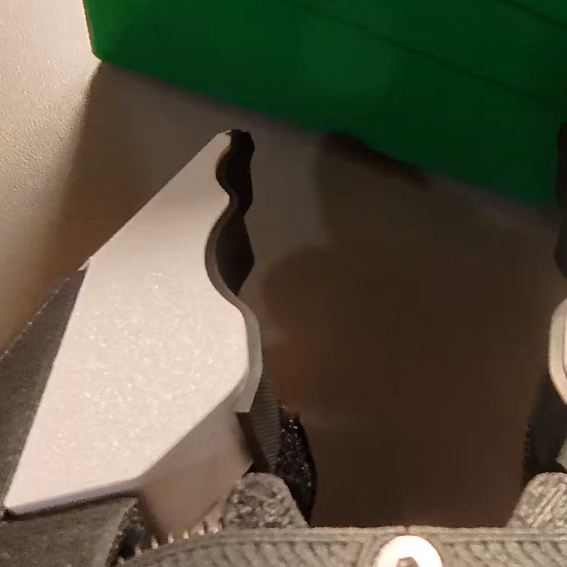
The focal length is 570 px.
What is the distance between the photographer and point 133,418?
77 millimetres

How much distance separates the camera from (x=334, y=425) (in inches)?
6.47

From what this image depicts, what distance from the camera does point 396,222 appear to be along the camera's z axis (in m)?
0.19

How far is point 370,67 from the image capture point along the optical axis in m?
0.16

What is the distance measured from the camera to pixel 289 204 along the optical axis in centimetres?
18.6

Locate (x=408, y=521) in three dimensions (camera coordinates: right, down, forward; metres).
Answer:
(0.035, 0.062, 0.160)

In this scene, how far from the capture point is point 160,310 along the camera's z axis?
0.293 ft

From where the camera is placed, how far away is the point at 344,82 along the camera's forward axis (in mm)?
167

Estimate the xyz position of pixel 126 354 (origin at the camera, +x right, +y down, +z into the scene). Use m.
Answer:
(-0.019, 0.008, 0.084)

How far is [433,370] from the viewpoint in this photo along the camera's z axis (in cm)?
17.6

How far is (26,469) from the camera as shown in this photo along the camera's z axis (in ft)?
0.24
